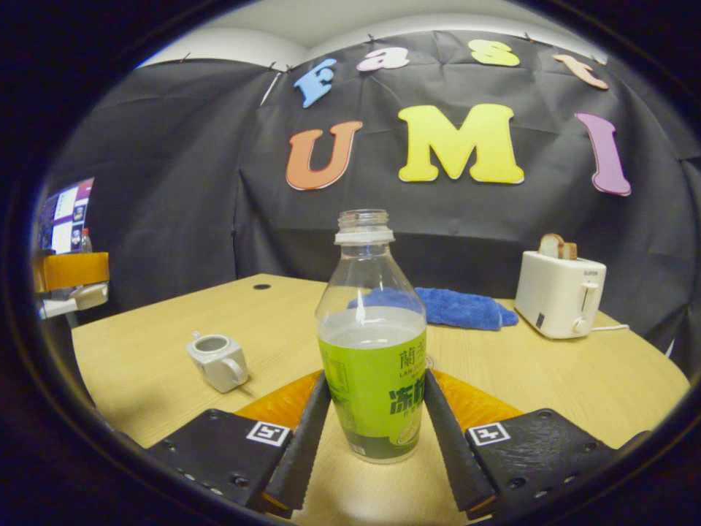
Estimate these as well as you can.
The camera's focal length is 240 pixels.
Which is the closer of the two, the point at (240,188) or the counter seen at (553,380)?
counter seen at (553,380)

camera to the lidless teapot seen at (219,361) distance pls
In cm, please.
20.5

checking depth order, the point at (216,397) or the point at (317,187) nearer the camera?
point at (216,397)

For the log: distance between the counter seen at (553,380) and the lidless teapot seen at (219,361) in cm?
41.7

